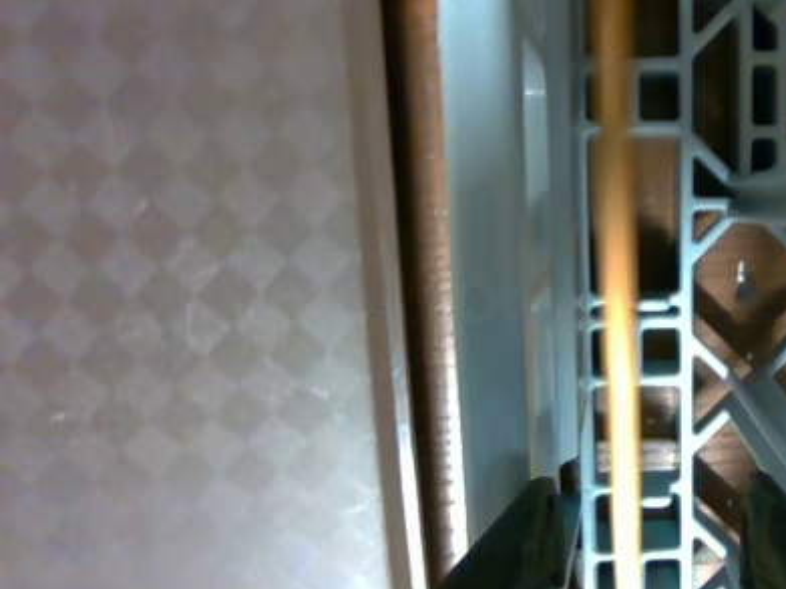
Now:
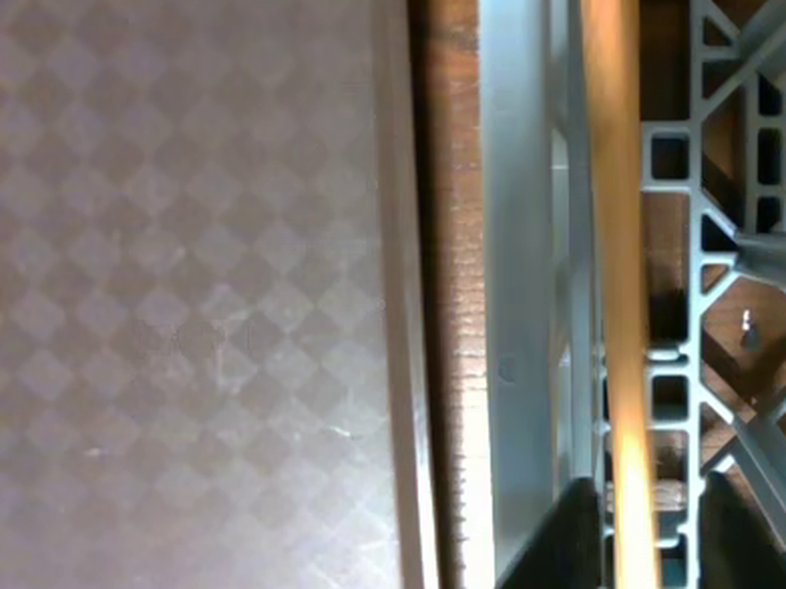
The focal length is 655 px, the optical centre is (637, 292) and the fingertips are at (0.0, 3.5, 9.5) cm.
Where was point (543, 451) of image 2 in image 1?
[519, 407]
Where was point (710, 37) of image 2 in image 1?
out of view
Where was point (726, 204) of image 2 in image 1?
[719, 147]
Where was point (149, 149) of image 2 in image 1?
[104, 94]
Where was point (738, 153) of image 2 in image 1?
[731, 95]
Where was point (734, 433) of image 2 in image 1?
[729, 388]
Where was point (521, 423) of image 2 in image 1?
[495, 374]
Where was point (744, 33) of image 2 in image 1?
out of view
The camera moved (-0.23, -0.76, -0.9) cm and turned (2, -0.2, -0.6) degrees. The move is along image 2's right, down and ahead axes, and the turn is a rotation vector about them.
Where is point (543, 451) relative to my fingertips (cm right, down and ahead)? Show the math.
In image 1: (519, 407)
Lens distortion: small
With the camera's turn undone = (519, 407) rotated by (-2, 0.2, 0.6) degrees = (519, 429)
Shift in x = 519 − 543 = -24 px
Pixels from centre = 519 − 637 = -118 px
Depth = (focal length × move right − pixels from centre × move ahead) ÷ shift = (655 × (-0.23) − (-118) × (-0.9)) ÷ (-24) = (-150.65 − 106.2) ÷ (-24) = -256.85 ÷ (-24) = 10.7 cm
Right of the camera = (x − centre x) × depth ÷ focal length = (543 − 637) × 10.7 ÷ 655 = -1.5 cm
Down from the camera = (y − centre y) × depth ÷ focal length = (451 − 292) × 10.7 ÷ 655 = 2.6 cm
From the fingertips = (right, down, depth) − fingertips = (-1.5, 2.6, 10.7) − (0.0, 3.5, 9.5) = (-1.5, -0.9, 1.2) cm
Between the fingers? maybe
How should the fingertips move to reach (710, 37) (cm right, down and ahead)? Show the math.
In image 1: out of view, so can't triangulate
Depth ≈ 18.0 cm
Right of the camera = (x − centre x) × depth ÷ focal length = (710 − 637) × 18.0 ÷ 655 = 2.0 cm
Down from the camera = (y − centre y) × depth ÷ focal length = (37 − 292) × 18.0 ÷ 655 = -7.0 cm
From the fingertips = (right, down, depth) − fingertips = (2.0, -7.0, 18.0) − (0.0, 3.5, 9.5) = (2.0, -10.5, 8.5) cm
Between the fingers? no
